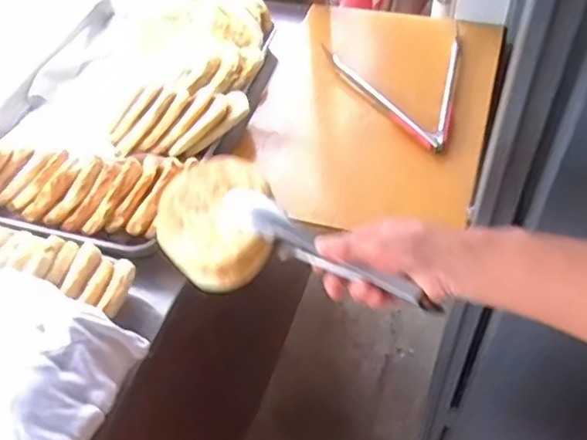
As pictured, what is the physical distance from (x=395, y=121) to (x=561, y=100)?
1.135 feet

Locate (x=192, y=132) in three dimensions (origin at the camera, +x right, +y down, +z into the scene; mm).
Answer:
(-167, -145, 1017)

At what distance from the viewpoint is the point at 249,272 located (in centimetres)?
63.2

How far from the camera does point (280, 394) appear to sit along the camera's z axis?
162.5 centimetres

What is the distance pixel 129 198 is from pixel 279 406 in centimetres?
92.5

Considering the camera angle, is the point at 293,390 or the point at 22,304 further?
the point at 293,390

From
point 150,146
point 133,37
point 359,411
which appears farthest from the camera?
point 359,411

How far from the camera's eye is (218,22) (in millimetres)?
1207

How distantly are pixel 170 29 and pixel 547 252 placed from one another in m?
0.959

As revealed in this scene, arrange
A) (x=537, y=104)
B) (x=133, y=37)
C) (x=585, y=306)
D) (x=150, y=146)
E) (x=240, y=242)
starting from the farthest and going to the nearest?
(x=133, y=37) → (x=150, y=146) → (x=537, y=104) → (x=240, y=242) → (x=585, y=306)

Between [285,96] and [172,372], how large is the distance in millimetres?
739

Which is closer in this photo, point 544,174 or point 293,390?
point 544,174

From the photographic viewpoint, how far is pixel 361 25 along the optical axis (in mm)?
1393

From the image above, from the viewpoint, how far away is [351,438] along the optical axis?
158.4cm

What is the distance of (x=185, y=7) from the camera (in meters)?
1.235

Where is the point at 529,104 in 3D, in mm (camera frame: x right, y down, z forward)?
(271, -133, 705)

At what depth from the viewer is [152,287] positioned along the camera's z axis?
3.044ft

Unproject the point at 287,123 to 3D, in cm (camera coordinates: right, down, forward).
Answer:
(-1.4, -23.2, 148.1)

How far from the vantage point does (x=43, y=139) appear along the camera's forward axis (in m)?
1.115

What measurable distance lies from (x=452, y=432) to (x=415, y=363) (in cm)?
34.2

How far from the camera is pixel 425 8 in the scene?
246.6 centimetres

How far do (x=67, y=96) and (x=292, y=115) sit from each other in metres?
0.515
